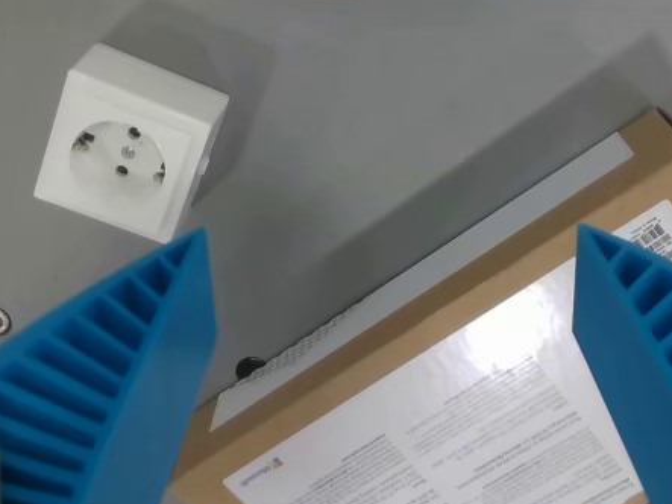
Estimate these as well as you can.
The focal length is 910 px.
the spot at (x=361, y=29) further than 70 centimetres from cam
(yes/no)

no

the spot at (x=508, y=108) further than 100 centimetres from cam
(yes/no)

no

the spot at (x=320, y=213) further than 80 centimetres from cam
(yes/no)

no

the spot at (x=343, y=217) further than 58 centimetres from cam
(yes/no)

no

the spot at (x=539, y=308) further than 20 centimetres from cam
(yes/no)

yes

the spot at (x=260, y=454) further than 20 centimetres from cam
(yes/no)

yes

